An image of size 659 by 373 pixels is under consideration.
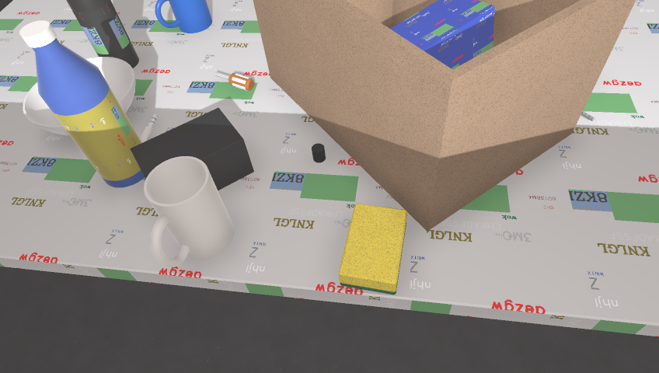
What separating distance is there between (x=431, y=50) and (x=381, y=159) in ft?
0.49

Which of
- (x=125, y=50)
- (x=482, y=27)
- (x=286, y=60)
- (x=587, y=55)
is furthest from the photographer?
(x=125, y=50)

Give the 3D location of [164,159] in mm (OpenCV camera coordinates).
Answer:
(-203, -33, 541)

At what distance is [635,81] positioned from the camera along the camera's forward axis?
65.3cm

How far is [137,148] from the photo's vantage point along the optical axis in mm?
557

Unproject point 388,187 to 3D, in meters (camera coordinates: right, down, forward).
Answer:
(0.074, 0.001, 0.551)

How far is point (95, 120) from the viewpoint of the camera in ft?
1.70

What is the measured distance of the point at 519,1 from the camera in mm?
555

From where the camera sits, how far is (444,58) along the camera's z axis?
558 millimetres

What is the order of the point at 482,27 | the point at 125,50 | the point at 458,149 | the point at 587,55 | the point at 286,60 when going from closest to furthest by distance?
the point at 458,149 → the point at 587,55 → the point at 482,27 → the point at 286,60 → the point at 125,50

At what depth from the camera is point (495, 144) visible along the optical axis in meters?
0.48

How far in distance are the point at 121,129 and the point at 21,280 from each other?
1099 mm

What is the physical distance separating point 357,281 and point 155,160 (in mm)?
288

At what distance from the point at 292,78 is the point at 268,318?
0.77m

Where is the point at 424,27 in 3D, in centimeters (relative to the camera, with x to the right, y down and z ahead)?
(12.1, -20.3, 56.1)

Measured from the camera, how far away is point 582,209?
522mm

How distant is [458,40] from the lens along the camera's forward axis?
0.55 meters

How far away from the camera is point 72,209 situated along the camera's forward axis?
58.7 cm

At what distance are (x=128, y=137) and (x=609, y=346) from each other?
117.1 centimetres

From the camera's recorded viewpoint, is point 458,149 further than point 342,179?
No

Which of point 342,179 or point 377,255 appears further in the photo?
point 342,179

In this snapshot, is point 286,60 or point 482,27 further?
point 286,60

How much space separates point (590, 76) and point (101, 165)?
0.61 metres
